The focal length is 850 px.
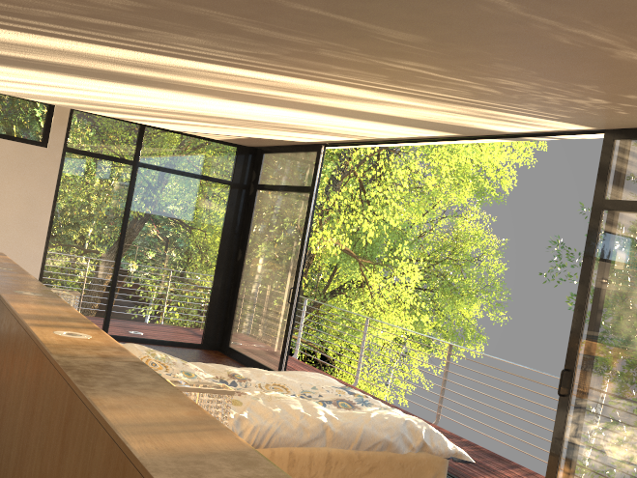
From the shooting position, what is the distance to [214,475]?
1791mm

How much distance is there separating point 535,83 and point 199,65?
1232 millimetres

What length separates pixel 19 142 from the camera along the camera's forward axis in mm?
9305

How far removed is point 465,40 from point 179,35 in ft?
2.68

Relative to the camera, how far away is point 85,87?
4158 millimetres

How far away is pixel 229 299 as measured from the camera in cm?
1044

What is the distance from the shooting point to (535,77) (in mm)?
2959

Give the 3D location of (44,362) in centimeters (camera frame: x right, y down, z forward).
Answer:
(-91, 41, 294)

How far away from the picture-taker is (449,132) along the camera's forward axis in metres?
6.11

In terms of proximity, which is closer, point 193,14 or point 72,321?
point 193,14

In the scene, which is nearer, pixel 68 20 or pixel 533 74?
pixel 68 20

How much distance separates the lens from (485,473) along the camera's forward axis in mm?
6294

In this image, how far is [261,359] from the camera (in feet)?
30.3

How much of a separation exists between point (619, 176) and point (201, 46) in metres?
3.12

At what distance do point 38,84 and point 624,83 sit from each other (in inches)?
105

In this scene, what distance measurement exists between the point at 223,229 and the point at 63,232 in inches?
71.2

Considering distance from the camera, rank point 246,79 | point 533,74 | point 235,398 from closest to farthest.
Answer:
point 533,74
point 246,79
point 235,398

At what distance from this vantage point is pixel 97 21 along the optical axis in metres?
2.34

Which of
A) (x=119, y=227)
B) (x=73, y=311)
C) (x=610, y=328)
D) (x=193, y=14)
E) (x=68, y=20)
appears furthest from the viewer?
(x=119, y=227)

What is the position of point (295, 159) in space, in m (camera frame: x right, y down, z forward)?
(-0.24, -0.86, 9.30)

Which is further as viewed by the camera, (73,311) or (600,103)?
(73,311)

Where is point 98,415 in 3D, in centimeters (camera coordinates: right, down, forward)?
(-55, 44, 219)

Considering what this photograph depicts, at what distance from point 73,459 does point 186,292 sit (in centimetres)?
792
